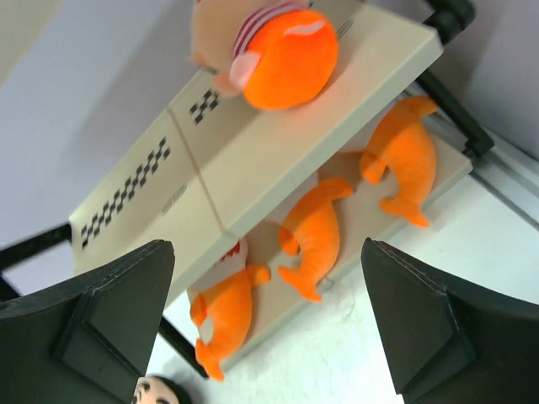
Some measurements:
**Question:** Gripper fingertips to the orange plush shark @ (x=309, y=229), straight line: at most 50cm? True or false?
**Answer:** True

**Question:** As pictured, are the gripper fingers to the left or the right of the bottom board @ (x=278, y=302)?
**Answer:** left

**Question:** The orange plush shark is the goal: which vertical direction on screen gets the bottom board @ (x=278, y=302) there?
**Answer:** up

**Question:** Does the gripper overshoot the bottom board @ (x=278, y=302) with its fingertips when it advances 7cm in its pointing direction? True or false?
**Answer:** False

